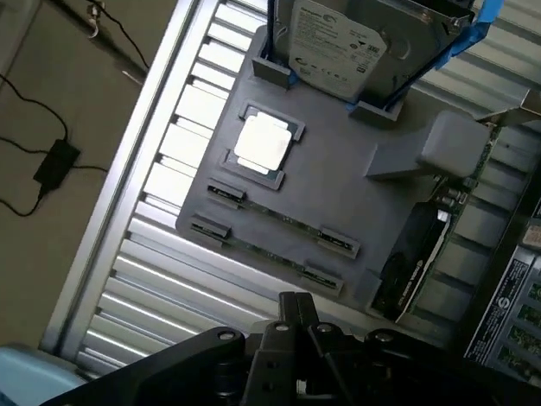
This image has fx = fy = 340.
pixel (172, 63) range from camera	32.3 cm
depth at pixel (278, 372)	8.1 cm
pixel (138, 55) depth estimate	113.9 cm
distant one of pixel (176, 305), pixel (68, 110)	pixel (68, 110)
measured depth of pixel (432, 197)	26.6 cm
